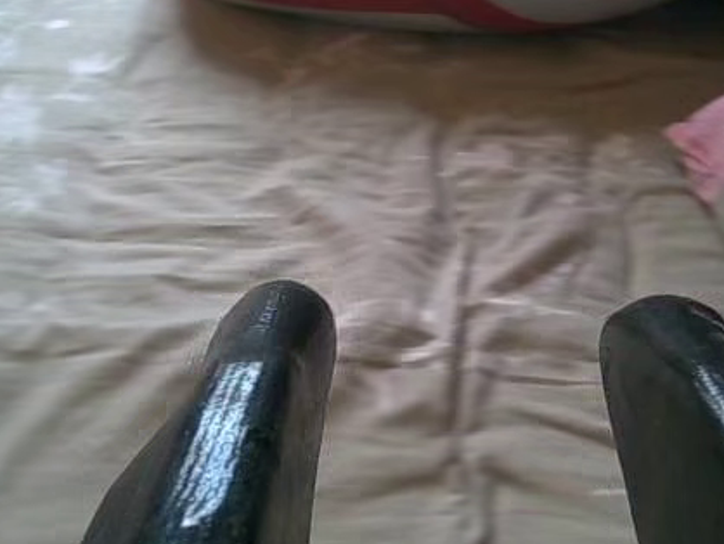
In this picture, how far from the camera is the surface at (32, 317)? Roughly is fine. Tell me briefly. 19 in, roughly.
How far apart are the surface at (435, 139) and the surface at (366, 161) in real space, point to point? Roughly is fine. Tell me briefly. roughly 3 in
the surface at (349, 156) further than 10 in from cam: Yes.
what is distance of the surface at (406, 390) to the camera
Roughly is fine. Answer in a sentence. It's roughly 18 in from the lens.
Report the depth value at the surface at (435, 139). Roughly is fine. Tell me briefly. Approximately 25 in.
